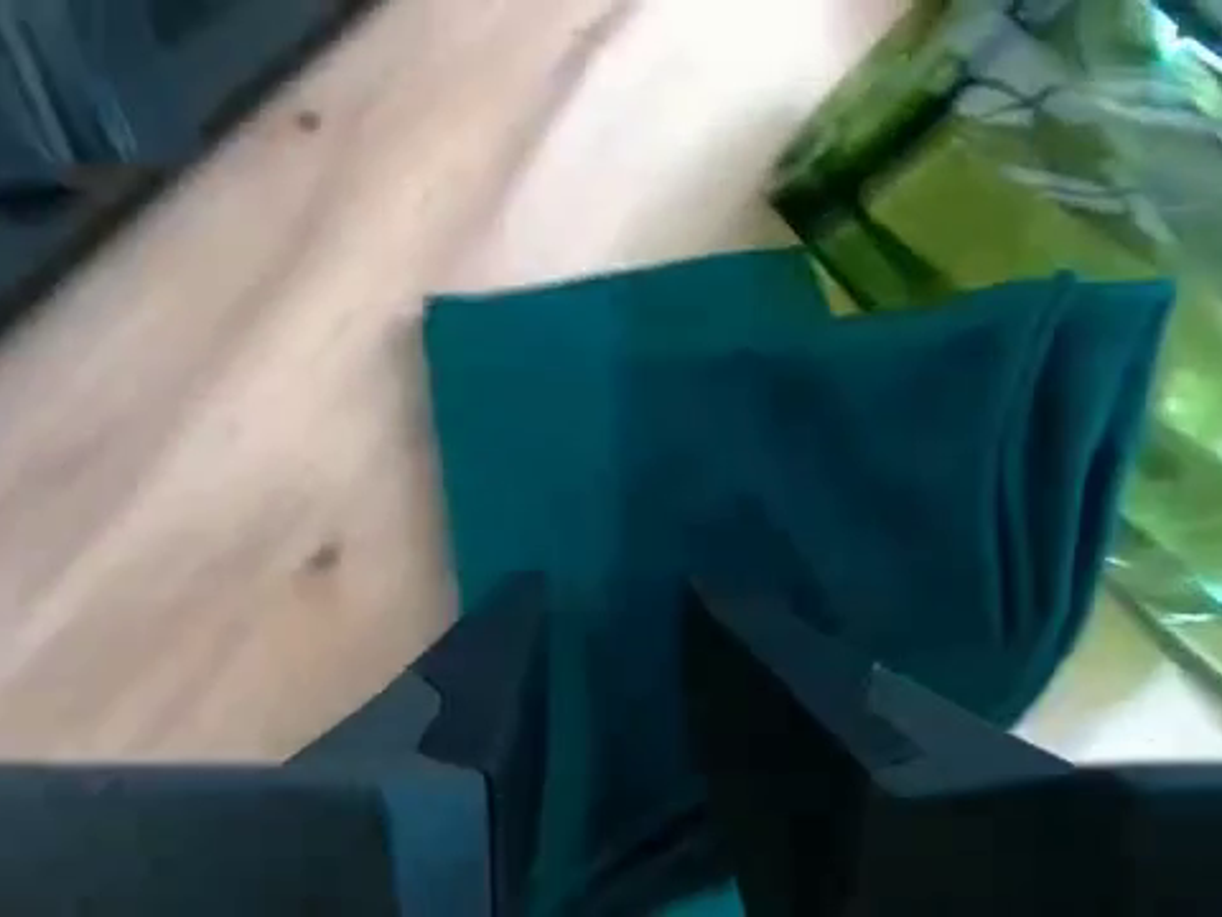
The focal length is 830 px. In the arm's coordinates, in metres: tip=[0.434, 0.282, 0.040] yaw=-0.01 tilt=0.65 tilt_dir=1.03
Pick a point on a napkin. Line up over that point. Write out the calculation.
Napkin: pixel (752, 510)
Spot straight below the gripper: (595, 612)
Gap right in the image ≈ 0.022 m
Gap up in the image ≈ 0.015 m
Image right, in the arm's axes = (cos(yaw), sin(yaw)) = (cos(-0.01), sin(-0.01)) = (1.000, -0.010)
Image up, in the arm's axes = (-sin(yaw), cos(yaw)) = (0.010, 1.000)
Move = gap right × image right + gap up × image up = 0.022 × (1.000, -0.010) + 0.015 × (0.010, 1.000) = (0.022, 0.015) m
New position = tip + move = (0.434, 0.282) + (0.022, 0.015) = (0.456, 0.297) m
Length of the move = √(0.022² + 0.015²) = 0.027 m
Lined up to begin with (within 0.02 m)? 0.027 ≥ 0.02, so no
